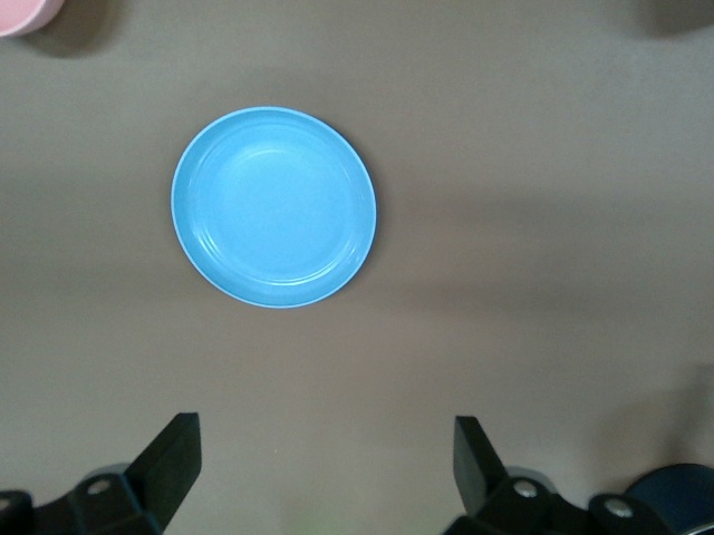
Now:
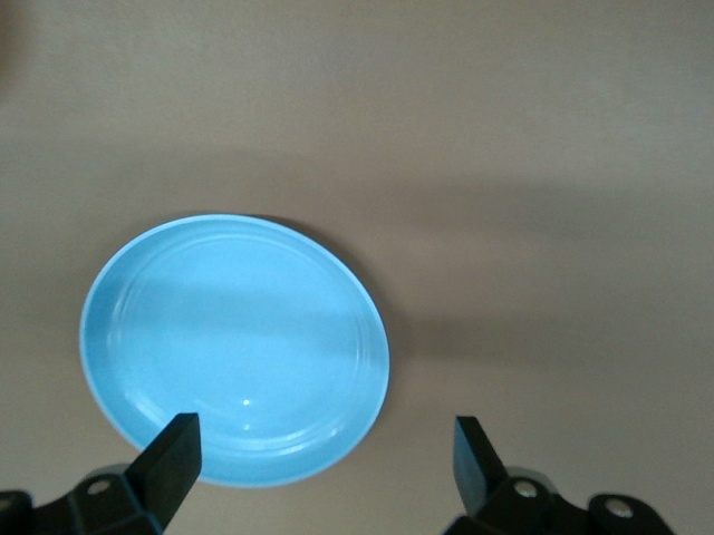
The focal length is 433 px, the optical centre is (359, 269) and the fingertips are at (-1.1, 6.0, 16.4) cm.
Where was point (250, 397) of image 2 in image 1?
[280, 247]
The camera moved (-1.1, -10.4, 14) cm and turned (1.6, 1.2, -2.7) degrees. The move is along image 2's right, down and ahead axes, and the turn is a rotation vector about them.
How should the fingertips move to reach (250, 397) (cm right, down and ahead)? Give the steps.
In image 1: (280, 247)
Lens distortion: small
Without the rotation = (280, 247) rotated by (-1.6, -1.2, 2.7) degrees = (272, 255)
Disparity in y = 255 - 397 = -142 px
Pixels from centre = 255 - 269 = -14 px
Depth = (focal length × move down - pixels from centre × move ahead) / disparity = (433 × (-10.4) - (-14) × 14) / (-142) = (-4503.2 - (-196)) / (-142) = -4307.2 / (-142) = 30.3 cm
Right of the camera = (x - centre x) × depth / focal length = (250 - 359) × 30.3 / 433 = -7.6 cm
Down from the camera = (y - centre y) × depth / focal length = (397 - 269) × 30.3 / 433 = 9.0 cm
Offset = (right, down, depth) - fingertips = (-7.6, 9.0, 30.3) - (-1.1, 6.0, 16.4) = (-6.5, 3.0, 13.9) cm
Between the fingers? no
